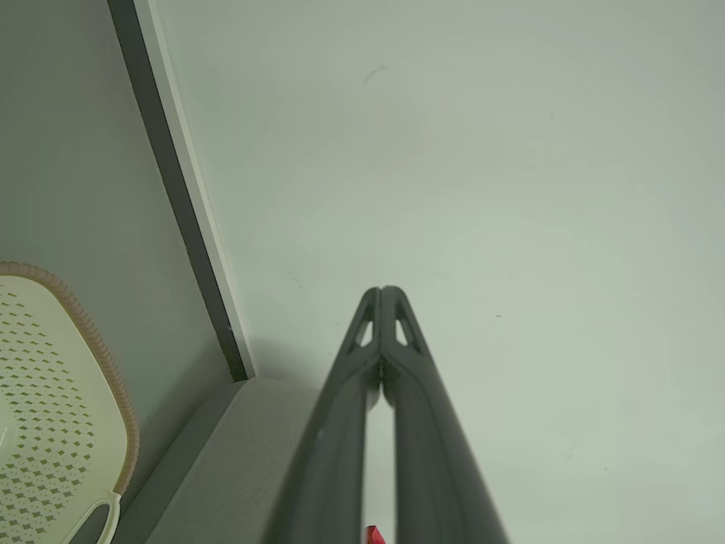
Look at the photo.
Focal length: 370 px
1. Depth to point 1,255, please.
407 millimeters.
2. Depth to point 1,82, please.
393 millimeters.
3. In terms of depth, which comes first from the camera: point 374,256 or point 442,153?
Point 442,153.
